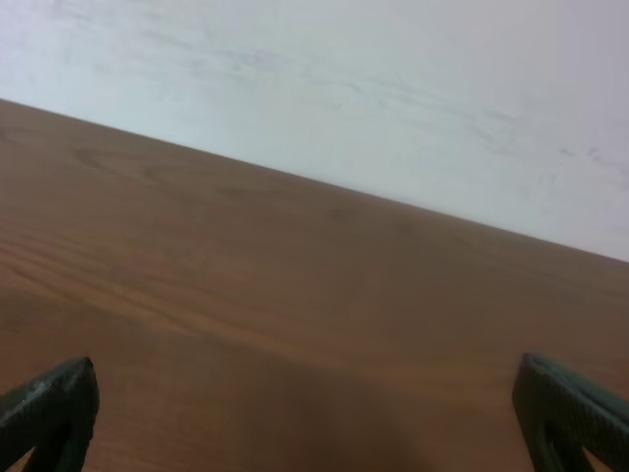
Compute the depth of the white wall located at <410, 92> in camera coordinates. Approximately 552 mm.
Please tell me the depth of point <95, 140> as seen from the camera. Approximately 555 mm.
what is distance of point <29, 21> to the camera Approximately 550 mm.
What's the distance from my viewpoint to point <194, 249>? Approximately 405 mm.
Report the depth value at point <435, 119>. Approximately 566 mm.
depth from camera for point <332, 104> Approximately 567 mm.
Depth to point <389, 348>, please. Approximately 357 mm.
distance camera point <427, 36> Approximately 522 mm.
